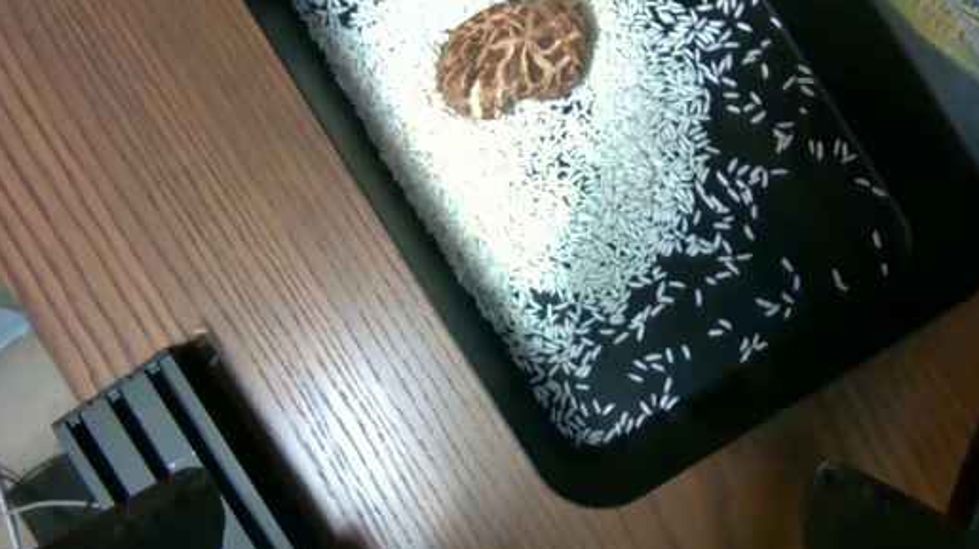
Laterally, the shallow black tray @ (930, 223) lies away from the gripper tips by 163 millimeters right.
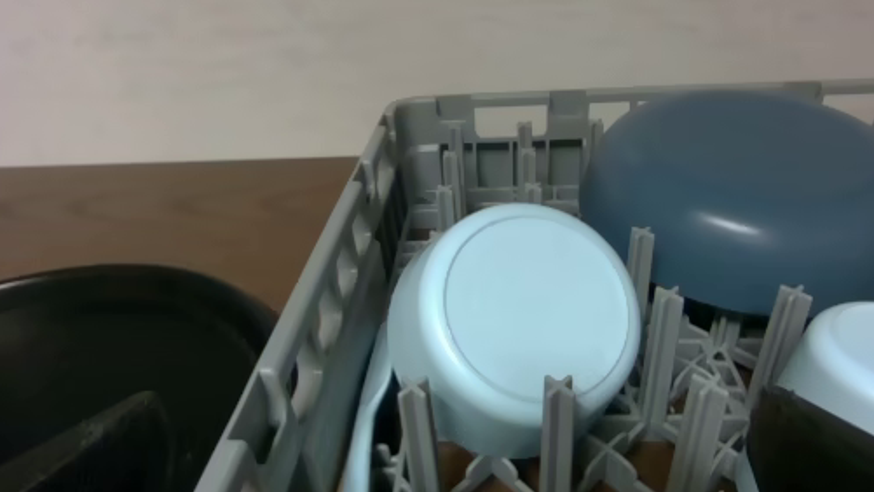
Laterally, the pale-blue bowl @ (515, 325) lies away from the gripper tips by 22 millimeters right.
